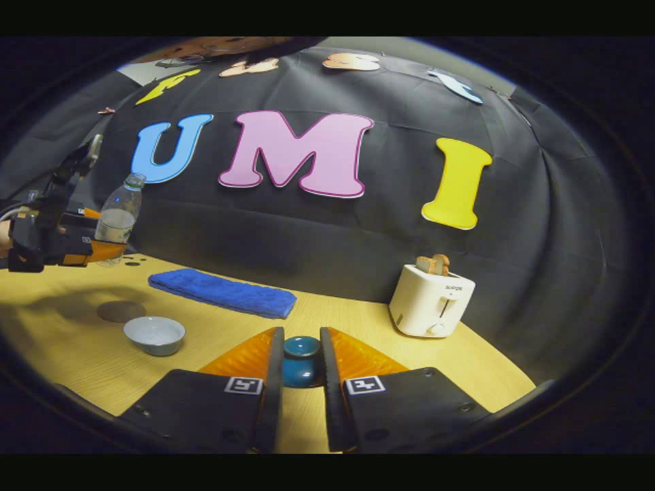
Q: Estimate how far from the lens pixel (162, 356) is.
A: Approximately 188 millimeters.
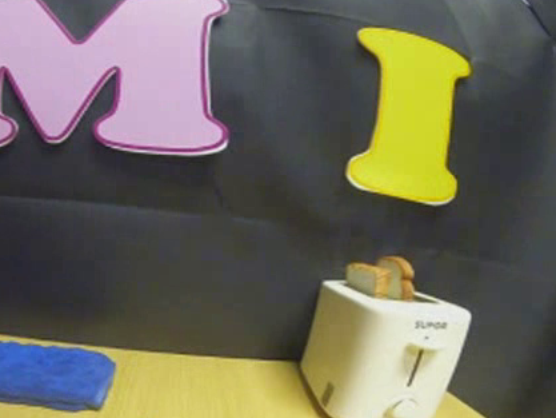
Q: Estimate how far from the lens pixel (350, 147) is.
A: Approximately 588 millimeters.
